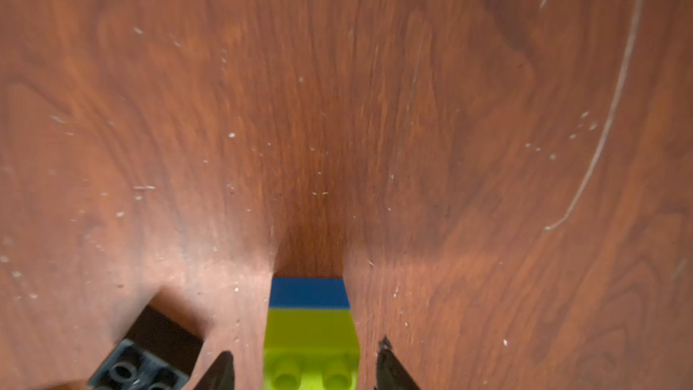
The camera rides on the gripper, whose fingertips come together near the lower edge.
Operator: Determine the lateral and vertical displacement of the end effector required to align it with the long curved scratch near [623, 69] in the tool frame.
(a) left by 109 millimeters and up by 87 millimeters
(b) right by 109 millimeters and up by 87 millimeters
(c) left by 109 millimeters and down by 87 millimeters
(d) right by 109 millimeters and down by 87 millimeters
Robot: b
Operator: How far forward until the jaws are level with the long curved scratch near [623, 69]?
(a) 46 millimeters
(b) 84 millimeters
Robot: a
